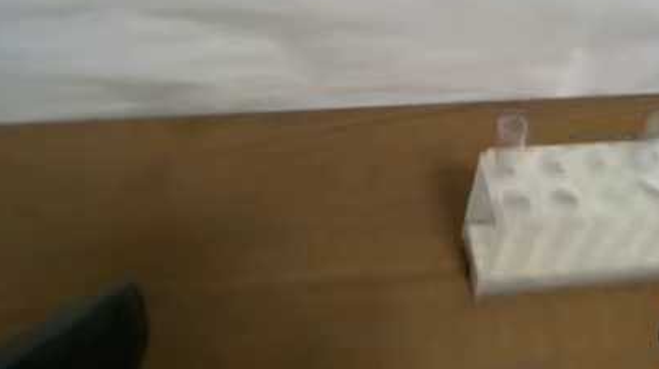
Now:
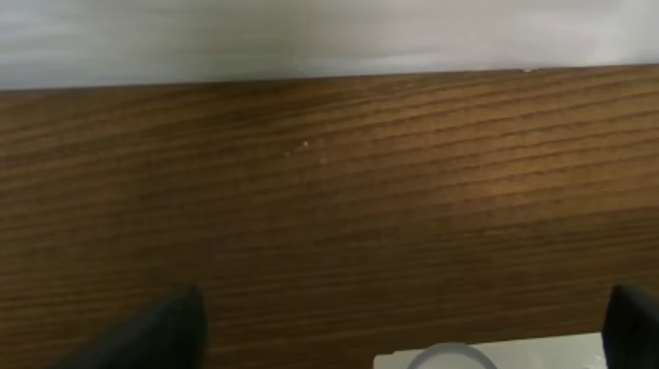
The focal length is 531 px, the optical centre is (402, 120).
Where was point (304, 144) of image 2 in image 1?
[409, 135]
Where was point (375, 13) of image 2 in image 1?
[445, 67]
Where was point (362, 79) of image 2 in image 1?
[434, 106]
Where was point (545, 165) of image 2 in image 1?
hidden
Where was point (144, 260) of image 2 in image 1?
[338, 185]
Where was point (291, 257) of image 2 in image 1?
[411, 183]
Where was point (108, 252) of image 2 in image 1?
[319, 182]
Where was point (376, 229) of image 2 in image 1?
[452, 172]
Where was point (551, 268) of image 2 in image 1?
hidden
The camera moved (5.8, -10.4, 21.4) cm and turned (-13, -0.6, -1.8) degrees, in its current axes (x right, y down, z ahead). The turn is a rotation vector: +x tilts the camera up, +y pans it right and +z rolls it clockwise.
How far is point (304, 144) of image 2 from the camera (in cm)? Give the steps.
Match in image 1: (409, 135)
Lens distortion: small
Without the rotation = (409, 135) rotated by (13, 0.6, 1.8) degrees = (416, 13)
Parallax in y = 13 - 144 = -131 px
Pixels from centre = 13 - 120 = -107 px
Depth = (focal length * move down - pixels from centre * move ahead) / parallax = (531 * (-10.4) - (-107) * 21.4) / (-131) = (-5522.4 - (-2289.8)) / (-131) = -3232.6 / (-131) = 24.7 cm
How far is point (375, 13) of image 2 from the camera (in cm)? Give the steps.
Match in image 1: (445, 67)
Lens distortion: small
Without the rotation = (445, 67) rotated by (13, 0.6, 1.8) degrees = (457, -58)
Parallax in x = 457 - 375 = 82 px
Pixels from centre = 457 - 402 = 55 px
Depth = (focal length * move right - pixels from centre * move ahead) / parallax = (531 * 5.8 - 55 * 21.4) / 82 = (3079.8 - 1177) / 82 = 1902.8 / 82 = 23.2 cm
